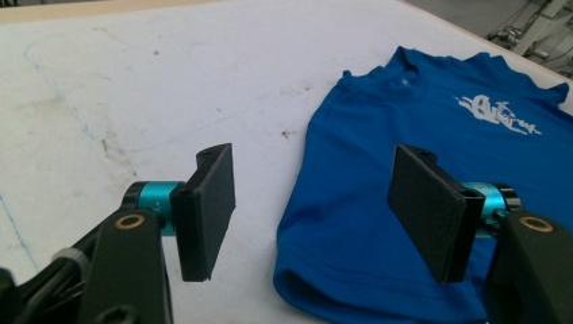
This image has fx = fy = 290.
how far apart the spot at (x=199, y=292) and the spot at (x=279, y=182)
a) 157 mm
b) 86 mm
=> b) 86 mm
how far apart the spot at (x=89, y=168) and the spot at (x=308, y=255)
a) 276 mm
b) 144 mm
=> b) 144 mm
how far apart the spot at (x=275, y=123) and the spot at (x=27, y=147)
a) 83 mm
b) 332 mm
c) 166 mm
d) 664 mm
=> c) 166 mm
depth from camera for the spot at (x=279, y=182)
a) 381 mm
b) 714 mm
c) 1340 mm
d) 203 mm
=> d) 203 mm
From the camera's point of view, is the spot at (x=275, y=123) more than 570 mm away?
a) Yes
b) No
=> b) No
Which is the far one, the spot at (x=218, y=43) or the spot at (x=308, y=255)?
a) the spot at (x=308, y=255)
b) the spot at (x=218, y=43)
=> b) the spot at (x=218, y=43)
